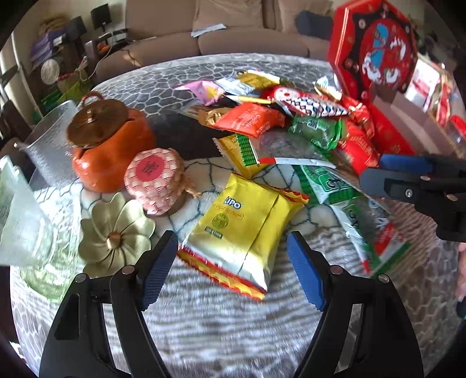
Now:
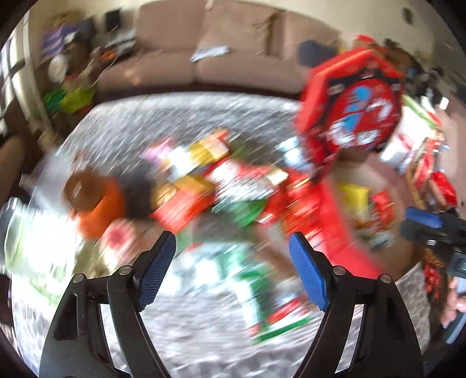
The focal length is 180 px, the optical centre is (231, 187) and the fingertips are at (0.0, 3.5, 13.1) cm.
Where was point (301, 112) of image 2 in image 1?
[331, 48]
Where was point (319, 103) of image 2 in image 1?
[349, 36]
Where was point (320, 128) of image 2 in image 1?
[351, 62]
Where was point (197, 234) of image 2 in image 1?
[264, 151]
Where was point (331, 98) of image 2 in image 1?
[358, 32]
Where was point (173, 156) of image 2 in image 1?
[220, 83]
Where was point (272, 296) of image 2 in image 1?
[369, 221]
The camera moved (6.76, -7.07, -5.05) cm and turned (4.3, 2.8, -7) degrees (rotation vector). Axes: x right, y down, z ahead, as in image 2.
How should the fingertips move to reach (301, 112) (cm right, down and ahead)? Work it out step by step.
Same point in image 1: (331, 48)
Lens distortion: too large to triangulate
Depth by eye ~ 26.2 cm
Right of the camera ~ 11.5 cm
Down from the camera ~ -12.4 cm
From the fingertips = (right, down, depth) - fingertips = (11.5, -12.4, 26.2) - (0.0, 3.5, 13.1) = (11.5, -15.9, 13.1) cm
If I closed now, would that point be between the fingertips? no
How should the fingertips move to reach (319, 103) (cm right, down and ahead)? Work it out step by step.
Same point in image 1: (349, 36)
Lens distortion: too large to triangulate
Depth by eye ~ 22.8 cm
Right of the camera ~ 13.4 cm
Down from the camera ~ -12.7 cm
From the fingertips = (right, down, depth) - fingertips = (13.4, -12.7, 22.8) - (0.0, 3.5, 13.1) = (13.4, -16.2, 9.7) cm
If I closed now, would that point be between the fingertips? no
